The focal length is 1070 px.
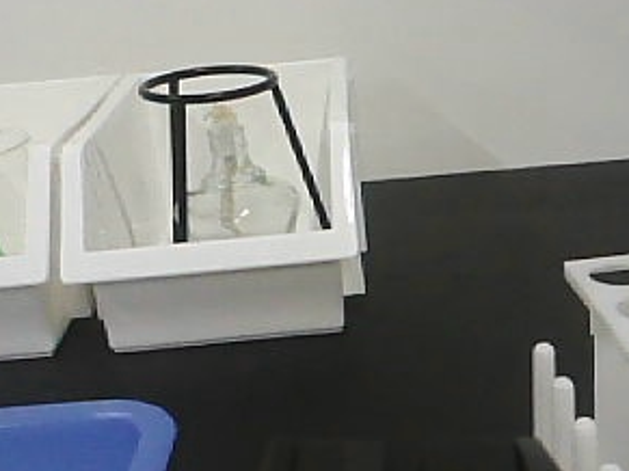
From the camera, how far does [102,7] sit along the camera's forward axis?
0.81m

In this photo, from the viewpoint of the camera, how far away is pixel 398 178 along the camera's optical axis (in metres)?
0.84

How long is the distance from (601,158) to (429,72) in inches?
6.07

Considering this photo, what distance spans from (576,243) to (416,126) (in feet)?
0.65

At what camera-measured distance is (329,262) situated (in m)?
0.56

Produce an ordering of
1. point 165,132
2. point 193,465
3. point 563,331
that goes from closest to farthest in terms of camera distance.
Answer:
point 193,465, point 563,331, point 165,132

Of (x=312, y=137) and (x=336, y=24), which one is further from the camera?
(x=336, y=24)

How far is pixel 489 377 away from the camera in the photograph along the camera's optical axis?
0.53 metres

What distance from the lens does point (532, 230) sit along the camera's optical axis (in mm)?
710

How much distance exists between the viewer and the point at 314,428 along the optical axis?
0.50m

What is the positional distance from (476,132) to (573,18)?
114 millimetres

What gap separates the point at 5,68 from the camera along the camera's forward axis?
2.726 feet

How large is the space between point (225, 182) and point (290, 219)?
0.05 m

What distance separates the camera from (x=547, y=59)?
0.81 m

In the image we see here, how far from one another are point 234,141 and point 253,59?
0.19 m

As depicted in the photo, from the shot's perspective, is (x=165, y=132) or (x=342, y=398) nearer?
(x=342, y=398)

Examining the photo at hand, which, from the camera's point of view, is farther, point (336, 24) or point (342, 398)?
point (336, 24)

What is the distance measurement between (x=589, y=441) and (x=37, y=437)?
9.69 inches

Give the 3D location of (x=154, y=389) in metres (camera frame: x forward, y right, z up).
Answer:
(0.559, -0.081, -0.079)

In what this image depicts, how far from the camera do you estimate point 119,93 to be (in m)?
0.70

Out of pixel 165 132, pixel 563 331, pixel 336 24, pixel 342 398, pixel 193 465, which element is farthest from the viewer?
pixel 336 24

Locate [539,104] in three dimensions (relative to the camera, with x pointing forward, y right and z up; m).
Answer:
(0.820, 0.175, 0.101)

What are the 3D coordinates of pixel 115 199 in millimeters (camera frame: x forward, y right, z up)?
(649, -116, 21)
